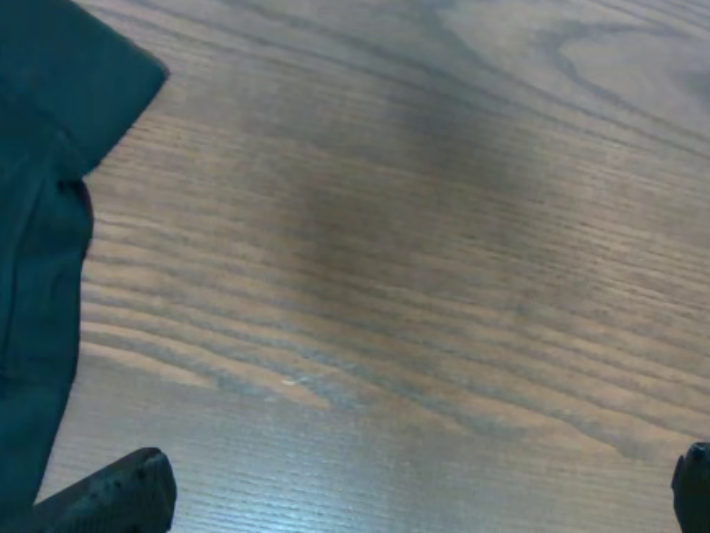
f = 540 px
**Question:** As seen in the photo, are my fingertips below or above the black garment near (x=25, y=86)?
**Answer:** below

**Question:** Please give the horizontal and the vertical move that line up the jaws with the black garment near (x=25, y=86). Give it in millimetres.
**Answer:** 222 left; 43 up

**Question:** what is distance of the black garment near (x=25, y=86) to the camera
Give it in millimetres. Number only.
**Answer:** 293

